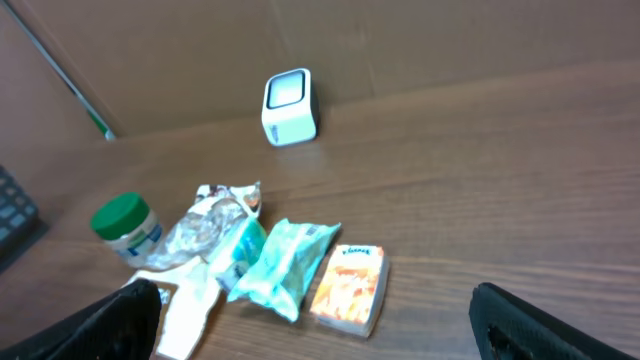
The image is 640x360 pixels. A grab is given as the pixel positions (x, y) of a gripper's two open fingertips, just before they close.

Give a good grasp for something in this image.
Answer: [[318, 277], [402, 300]]

